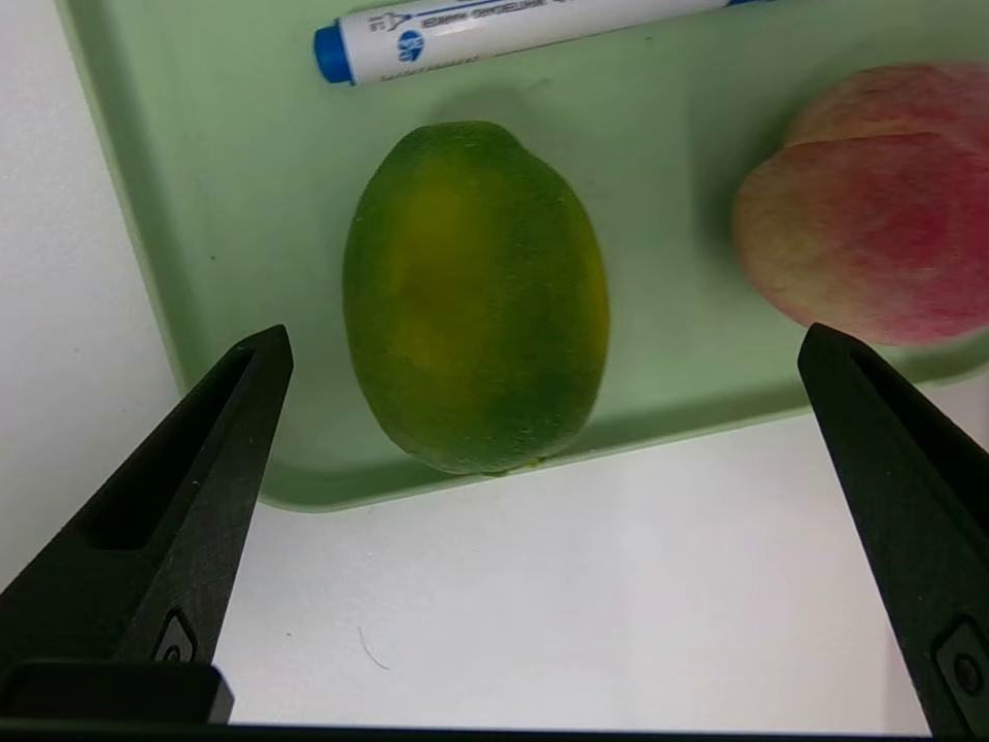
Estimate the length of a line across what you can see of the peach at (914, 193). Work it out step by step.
Real size: about 6.8 cm
Opposite edges: (909, 64), (921, 344)
Size in pixels = sqrt((921 - 909)^2 + (344 - 64)^2) = 280 px
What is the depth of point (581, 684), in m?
0.248
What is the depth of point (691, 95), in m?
0.195
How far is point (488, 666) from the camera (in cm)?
23.9
